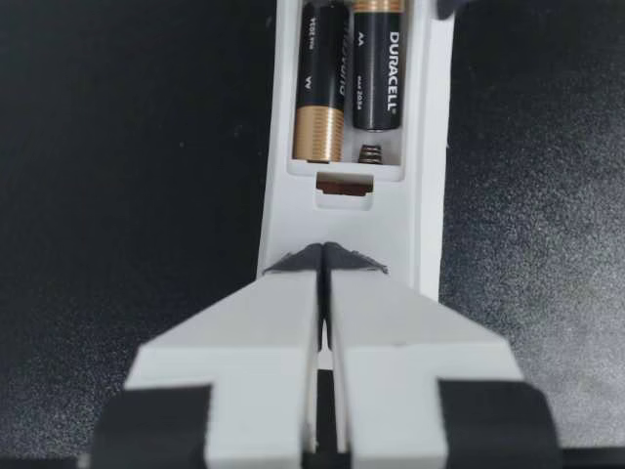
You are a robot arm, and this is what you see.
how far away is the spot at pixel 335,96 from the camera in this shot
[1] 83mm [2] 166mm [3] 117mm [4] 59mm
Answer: [2]
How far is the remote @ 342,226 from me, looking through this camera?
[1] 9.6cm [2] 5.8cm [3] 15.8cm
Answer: [3]
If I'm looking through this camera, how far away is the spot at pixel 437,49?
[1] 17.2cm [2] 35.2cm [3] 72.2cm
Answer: [1]
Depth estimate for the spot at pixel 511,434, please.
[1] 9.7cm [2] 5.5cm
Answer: [2]
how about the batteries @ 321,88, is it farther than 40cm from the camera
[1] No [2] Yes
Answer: [1]
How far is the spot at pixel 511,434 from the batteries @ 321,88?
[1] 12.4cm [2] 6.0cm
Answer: [1]
